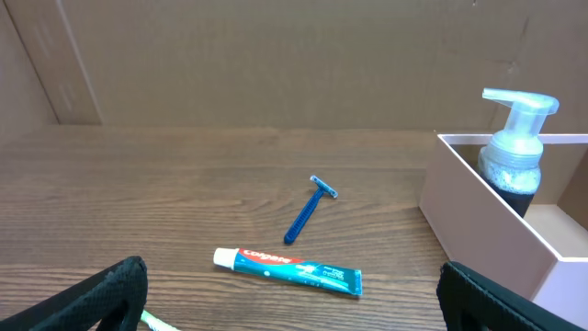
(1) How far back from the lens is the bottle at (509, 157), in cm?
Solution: Seen from the camera, the bottle at (509, 157) lies at a depth of 26.2 cm.
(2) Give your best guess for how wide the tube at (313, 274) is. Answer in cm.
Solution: The tube at (313, 274) has a width of 2.1 cm.
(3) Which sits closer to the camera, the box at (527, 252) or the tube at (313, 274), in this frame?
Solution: Between the box at (527, 252) and the tube at (313, 274), the one more in the foreground is the box.
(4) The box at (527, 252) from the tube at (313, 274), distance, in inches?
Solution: As the crow flies, the box at (527, 252) to the tube at (313, 274) is 6.6 in.
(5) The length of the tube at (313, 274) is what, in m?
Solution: The length of the tube at (313, 274) is about 0.142 m.
